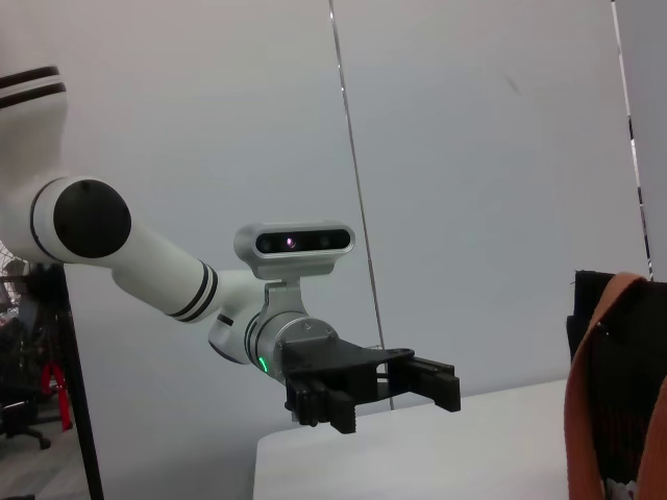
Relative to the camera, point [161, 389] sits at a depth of 0.905m.
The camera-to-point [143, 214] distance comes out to 0.885m.
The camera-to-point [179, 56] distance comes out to 0.879m.
